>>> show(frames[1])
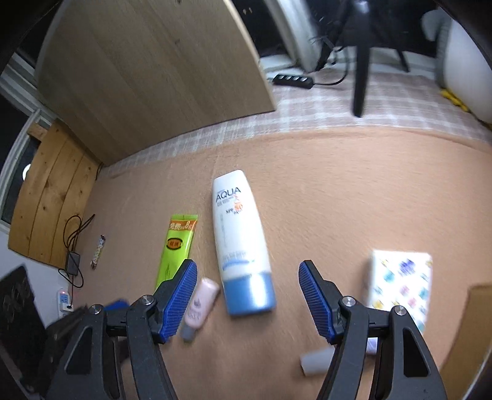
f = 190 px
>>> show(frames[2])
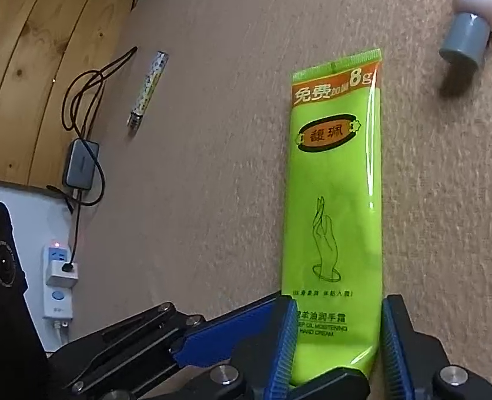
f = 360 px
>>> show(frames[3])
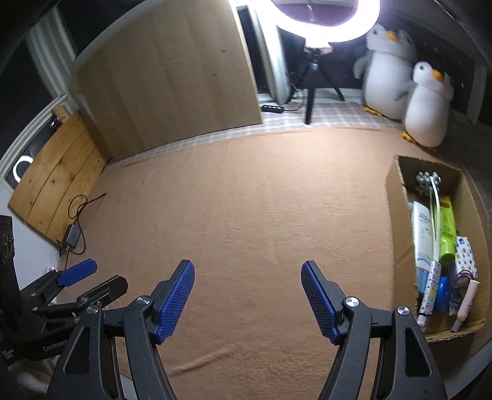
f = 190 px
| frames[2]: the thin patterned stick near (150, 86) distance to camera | 0.339 metres. |
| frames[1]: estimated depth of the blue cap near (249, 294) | 0.139 metres. |
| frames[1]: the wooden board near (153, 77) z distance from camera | 0.210 metres. |
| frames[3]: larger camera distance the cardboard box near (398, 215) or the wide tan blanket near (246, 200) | The wide tan blanket. |
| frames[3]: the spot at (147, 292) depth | 0.263 metres. |
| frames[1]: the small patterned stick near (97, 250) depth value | 0.310 metres. |
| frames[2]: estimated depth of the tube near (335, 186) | 0.129 metres. |
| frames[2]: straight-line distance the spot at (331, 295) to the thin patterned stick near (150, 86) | 0.291 metres. |
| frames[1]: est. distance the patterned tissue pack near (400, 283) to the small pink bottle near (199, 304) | 0.170 metres. |
